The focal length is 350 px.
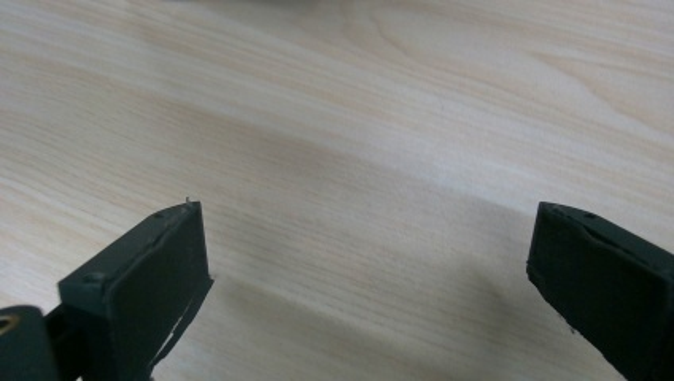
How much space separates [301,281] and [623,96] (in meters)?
0.138

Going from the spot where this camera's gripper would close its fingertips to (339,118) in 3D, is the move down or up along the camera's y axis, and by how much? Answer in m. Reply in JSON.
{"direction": "up", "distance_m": 0.036}

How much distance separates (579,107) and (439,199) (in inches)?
2.64

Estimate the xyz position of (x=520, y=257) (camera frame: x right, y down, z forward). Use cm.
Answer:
(6.1, 2.2, 11.2)

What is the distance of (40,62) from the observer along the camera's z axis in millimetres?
141

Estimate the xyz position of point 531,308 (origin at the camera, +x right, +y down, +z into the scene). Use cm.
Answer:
(6.1, 3.7, 10.7)

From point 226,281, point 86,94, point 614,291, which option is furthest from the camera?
point 86,94

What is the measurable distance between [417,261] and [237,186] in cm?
6.6

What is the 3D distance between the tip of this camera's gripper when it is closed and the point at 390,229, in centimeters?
1.1

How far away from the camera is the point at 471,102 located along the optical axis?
132 mm

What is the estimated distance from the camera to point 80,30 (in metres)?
0.147

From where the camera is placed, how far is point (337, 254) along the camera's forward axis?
11.3cm

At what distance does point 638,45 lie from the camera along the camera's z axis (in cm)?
13.9

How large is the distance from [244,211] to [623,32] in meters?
0.168

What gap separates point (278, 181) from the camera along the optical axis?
0.122 metres

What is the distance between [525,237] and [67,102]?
0.177m

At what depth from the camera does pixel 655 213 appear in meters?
0.116

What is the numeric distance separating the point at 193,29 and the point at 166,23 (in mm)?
13

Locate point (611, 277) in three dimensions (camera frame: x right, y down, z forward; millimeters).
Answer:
(53, 17, 66)

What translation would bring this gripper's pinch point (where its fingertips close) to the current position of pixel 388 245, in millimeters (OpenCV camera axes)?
(9, 10, 2)

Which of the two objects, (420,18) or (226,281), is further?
(420,18)

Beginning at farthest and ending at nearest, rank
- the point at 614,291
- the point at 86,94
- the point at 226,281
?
1. the point at 86,94
2. the point at 226,281
3. the point at 614,291

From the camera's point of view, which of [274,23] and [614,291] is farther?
[274,23]

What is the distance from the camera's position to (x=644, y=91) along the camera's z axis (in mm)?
130

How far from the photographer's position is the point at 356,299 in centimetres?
10.9

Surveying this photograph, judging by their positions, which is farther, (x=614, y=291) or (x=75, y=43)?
(x=75, y=43)

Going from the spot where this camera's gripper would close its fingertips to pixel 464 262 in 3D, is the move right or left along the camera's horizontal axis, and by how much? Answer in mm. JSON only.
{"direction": "right", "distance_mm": 33}
